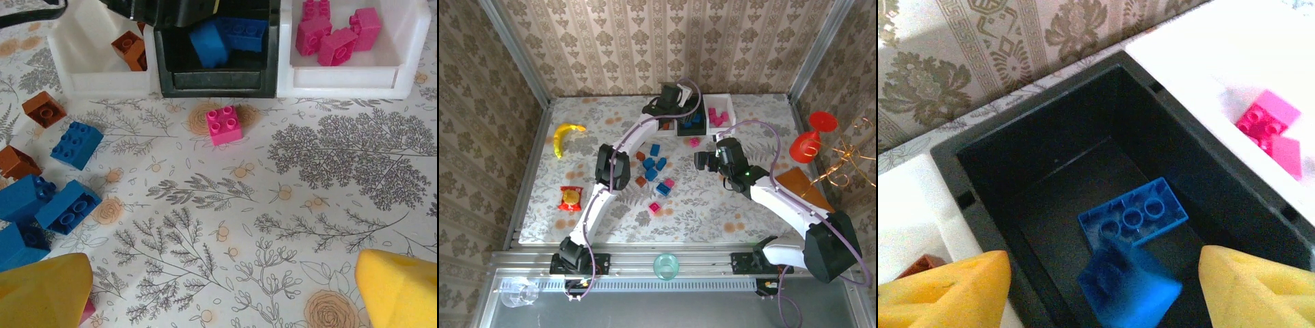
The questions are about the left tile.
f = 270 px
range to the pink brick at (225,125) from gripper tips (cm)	19.2
